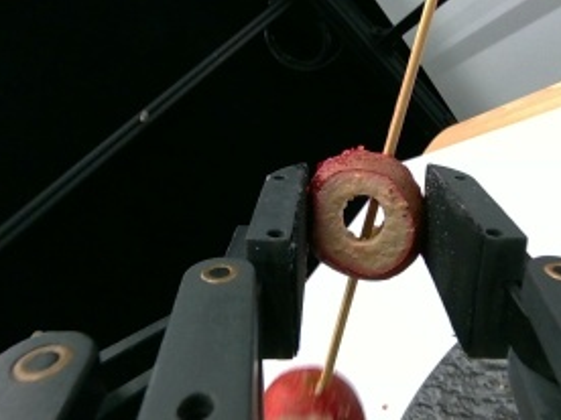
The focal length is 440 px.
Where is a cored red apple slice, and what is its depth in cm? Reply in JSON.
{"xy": [360, 173], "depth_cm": 9.7}
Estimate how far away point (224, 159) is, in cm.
143.0
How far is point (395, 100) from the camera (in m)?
1.62
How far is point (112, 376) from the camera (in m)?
0.06
